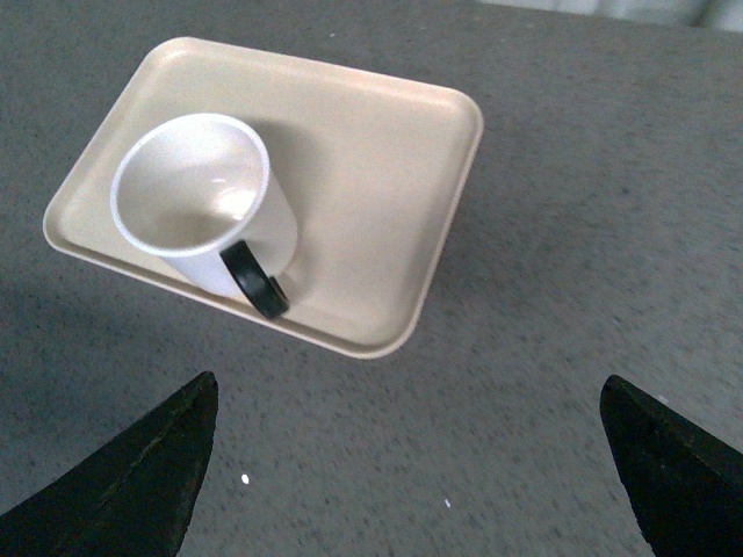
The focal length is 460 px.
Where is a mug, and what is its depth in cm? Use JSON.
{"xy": [200, 202], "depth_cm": 34.3}
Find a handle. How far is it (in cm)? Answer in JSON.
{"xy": [261, 289], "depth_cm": 25.9}
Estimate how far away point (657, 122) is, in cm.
35.0
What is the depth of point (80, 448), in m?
0.300
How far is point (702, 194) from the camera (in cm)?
32.2
